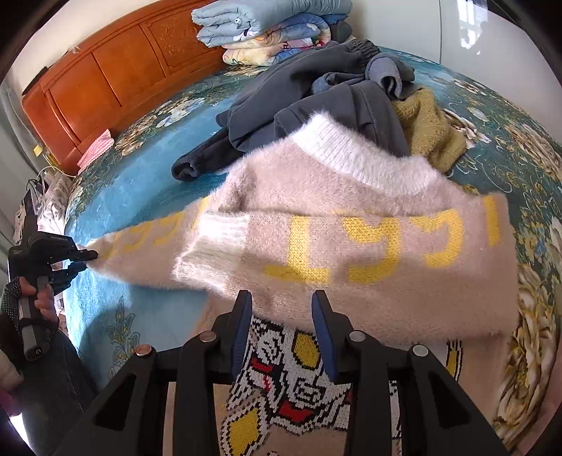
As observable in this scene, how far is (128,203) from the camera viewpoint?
1.228ft

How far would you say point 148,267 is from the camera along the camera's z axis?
0.244 m

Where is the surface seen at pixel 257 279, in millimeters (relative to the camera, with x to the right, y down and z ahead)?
(-18, 29, 165)

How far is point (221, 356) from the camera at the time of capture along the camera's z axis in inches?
2.73

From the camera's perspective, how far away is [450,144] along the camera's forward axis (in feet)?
0.766

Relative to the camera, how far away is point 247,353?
16.1 centimetres

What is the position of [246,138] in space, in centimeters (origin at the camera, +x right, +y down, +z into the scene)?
(-5.2, -16.0, 30.3)

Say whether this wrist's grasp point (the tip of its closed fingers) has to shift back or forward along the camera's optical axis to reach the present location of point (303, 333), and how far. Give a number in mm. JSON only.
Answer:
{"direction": "forward", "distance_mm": 25}

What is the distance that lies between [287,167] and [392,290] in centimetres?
13.4

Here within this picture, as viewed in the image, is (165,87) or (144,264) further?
(165,87)

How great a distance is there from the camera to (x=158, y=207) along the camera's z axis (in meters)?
0.336

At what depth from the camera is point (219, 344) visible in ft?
0.244

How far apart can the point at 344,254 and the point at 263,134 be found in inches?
8.36

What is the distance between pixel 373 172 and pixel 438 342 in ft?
0.501

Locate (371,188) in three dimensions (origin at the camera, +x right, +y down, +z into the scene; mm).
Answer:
(79, -46, 170)

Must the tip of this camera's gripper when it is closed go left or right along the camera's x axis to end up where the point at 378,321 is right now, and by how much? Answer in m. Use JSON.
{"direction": "right", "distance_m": 0.068}

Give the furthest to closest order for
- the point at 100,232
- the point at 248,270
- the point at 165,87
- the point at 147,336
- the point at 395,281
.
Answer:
the point at 165,87, the point at 100,232, the point at 147,336, the point at 248,270, the point at 395,281

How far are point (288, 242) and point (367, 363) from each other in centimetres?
12.9

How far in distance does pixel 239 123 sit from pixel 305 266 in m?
0.225

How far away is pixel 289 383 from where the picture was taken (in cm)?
14.1

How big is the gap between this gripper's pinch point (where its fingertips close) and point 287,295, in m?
0.028

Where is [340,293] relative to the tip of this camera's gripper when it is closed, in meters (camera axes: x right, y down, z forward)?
(0.045, 0.002, 0.026)

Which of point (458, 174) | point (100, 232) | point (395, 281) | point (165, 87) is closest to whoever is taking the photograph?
point (395, 281)

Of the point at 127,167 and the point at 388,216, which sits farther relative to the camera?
the point at 127,167

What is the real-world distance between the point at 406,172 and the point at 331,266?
121 millimetres

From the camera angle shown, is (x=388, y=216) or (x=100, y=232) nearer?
(x=388, y=216)

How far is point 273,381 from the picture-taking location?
144 mm
